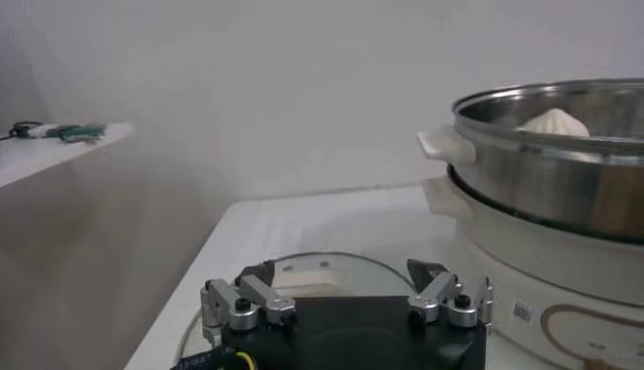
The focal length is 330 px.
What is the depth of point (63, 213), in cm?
75.1
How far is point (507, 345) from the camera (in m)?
0.325
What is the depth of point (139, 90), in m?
0.644
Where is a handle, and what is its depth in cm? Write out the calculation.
Location: (446, 147)
Edge pixels: (421, 144), (473, 144)
Size in pixels = 473 - 421 = 52 px
Actual size ~ 4.9 cm
Depth = focal length * actual size / size in pixels = 330 * 4.9 / 52 = 31.1 cm
